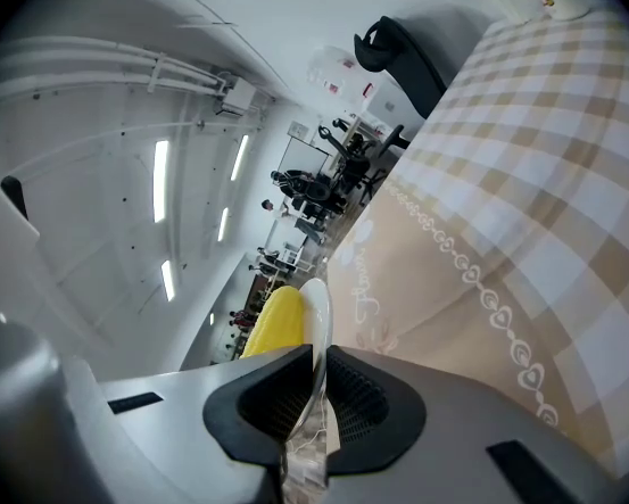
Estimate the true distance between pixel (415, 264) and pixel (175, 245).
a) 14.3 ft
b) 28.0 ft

a

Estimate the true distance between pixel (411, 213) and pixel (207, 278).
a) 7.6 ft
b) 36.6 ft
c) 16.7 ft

c

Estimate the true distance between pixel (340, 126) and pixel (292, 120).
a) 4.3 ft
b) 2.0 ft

a

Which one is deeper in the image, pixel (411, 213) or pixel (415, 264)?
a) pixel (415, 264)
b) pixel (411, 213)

b

